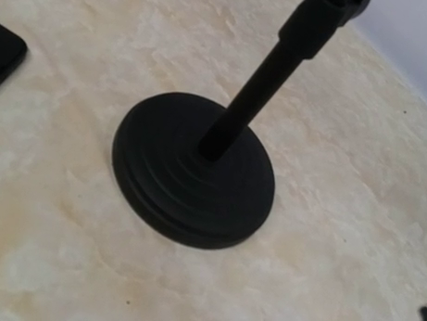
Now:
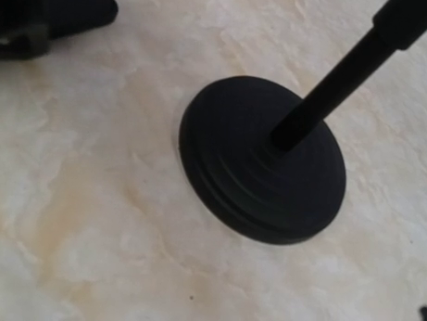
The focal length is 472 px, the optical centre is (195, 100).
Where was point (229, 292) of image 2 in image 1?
[164, 296]
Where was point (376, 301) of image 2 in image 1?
[311, 297]
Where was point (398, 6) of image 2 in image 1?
[300, 20]
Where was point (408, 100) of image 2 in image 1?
[339, 107]
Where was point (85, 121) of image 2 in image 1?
[22, 143]
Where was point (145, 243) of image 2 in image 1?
[82, 254]
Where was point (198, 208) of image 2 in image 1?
[132, 218]
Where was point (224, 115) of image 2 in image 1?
[154, 130]
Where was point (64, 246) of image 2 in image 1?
[4, 259]
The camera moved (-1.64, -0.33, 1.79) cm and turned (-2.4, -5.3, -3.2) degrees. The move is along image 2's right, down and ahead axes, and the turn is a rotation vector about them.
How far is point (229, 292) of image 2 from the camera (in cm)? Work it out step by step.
Same point in image 1: (164, 296)
Lens distortion: too large to triangulate
Estimated depth: about 22.9 cm
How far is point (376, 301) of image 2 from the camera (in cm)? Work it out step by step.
Same point in image 1: (311, 297)
Lens distortion: too large to triangulate
Estimated depth: about 26.3 cm
